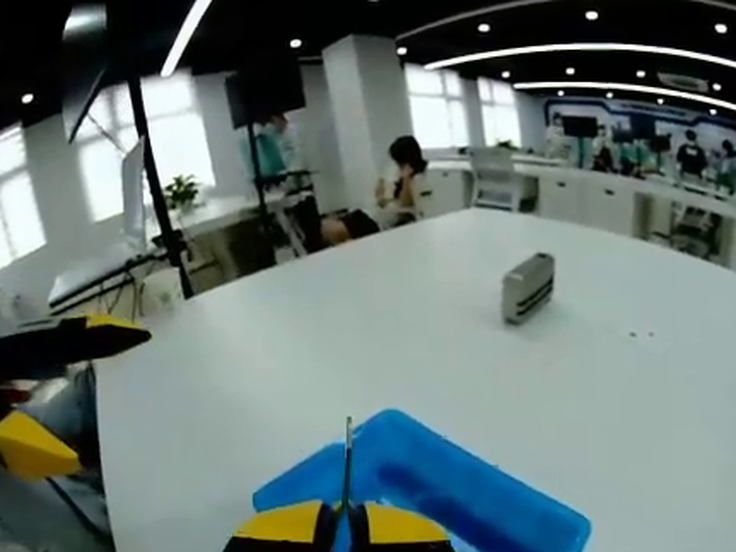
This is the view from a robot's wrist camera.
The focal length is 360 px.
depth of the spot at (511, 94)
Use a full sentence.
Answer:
In this image, the depth of the spot at (511, 94) is roughly 643 cm.
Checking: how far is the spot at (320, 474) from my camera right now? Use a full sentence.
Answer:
Along the camera's viewing axis, the spot at (320, 474) is 21 cm out.
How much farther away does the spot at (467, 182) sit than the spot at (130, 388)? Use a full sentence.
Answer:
The extra depth of the spot at (467, 182) over the spot at (130, 388) is 267 cm.
